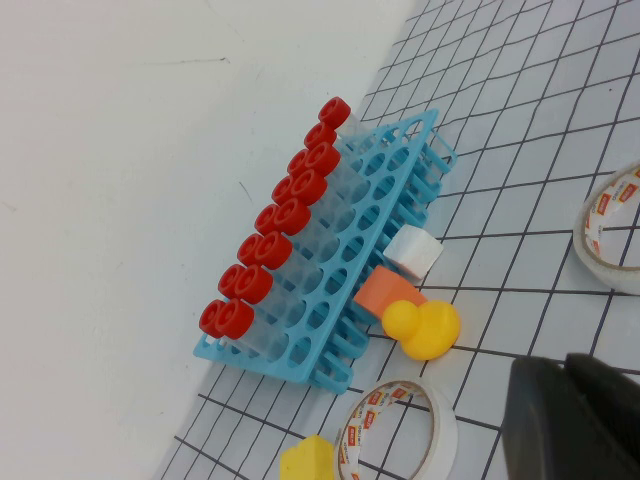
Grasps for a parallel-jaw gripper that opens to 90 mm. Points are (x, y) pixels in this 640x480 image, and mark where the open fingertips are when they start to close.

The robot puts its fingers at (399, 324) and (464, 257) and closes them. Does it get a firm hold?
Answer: No

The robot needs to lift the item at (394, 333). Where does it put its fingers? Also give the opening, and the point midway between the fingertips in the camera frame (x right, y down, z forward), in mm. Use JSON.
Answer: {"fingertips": [[404, 364], [453, 296]], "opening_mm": 60, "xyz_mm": [76, 60, 433]}

